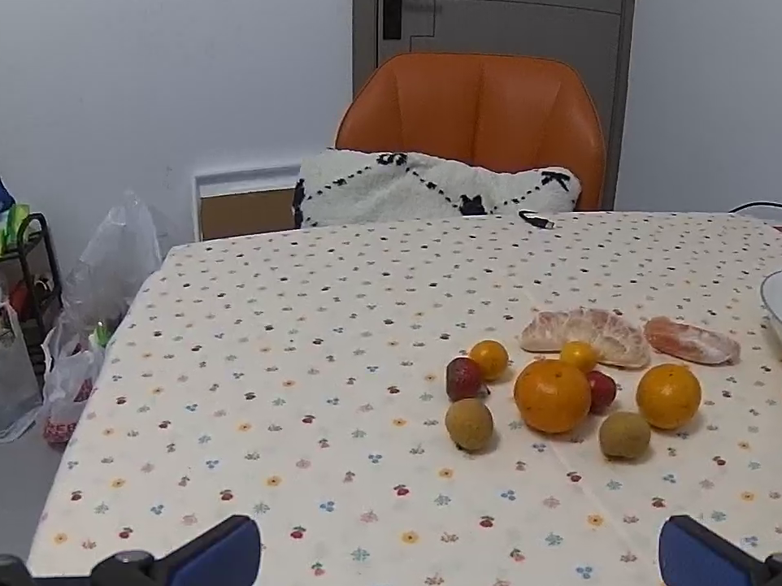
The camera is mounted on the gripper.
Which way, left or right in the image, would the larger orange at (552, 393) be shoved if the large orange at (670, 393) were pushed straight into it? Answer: left
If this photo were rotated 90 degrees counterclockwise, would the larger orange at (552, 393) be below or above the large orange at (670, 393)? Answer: below
